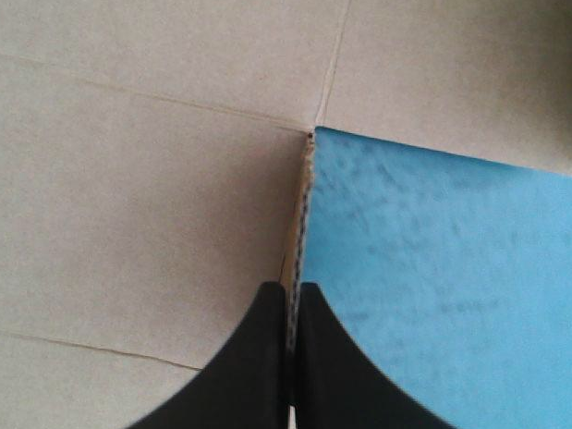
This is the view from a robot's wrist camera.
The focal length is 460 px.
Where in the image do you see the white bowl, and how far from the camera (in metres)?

not in this picture

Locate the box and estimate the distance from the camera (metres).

column 157, row 208, 0.178 m

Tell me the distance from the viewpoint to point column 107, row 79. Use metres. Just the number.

0.169

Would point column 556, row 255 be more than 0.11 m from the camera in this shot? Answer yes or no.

yes

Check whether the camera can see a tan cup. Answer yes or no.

no

